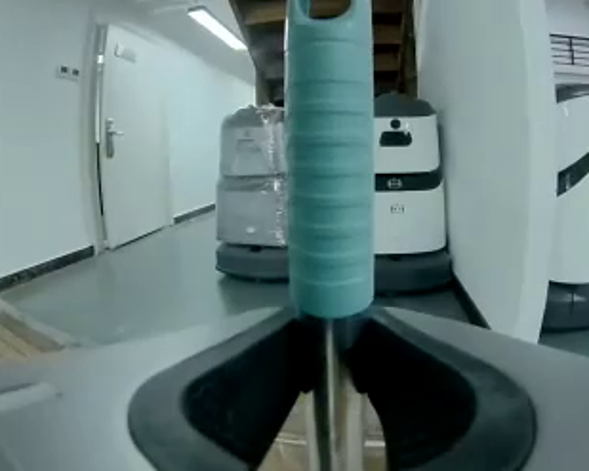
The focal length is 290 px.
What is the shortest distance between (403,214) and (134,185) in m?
2.482

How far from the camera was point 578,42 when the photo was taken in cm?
367.5

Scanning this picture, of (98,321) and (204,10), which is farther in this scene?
(204,10)

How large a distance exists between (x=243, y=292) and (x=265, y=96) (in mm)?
1711

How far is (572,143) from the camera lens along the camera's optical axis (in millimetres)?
747

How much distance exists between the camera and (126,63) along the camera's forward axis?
7.348 feet

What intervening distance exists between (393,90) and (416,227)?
1408 mm

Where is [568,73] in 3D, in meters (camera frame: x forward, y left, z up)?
(4.028, -6.198, 3.337)

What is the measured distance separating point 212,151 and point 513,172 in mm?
3892

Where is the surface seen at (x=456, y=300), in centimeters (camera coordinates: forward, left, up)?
(137.1, -81.6, -36.8)

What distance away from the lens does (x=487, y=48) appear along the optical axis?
2.425ft

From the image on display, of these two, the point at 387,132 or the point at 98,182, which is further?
the point at 98,182

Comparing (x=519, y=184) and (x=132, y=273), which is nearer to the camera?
(x=519, y=184)

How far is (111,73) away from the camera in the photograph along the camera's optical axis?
2.107 metres

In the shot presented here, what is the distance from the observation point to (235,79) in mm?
4318

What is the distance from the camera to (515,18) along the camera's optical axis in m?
0.516

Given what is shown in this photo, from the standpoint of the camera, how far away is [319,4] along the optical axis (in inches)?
60.55

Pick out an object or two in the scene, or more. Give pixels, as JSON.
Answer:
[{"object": "grip", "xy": [328, 136]}]
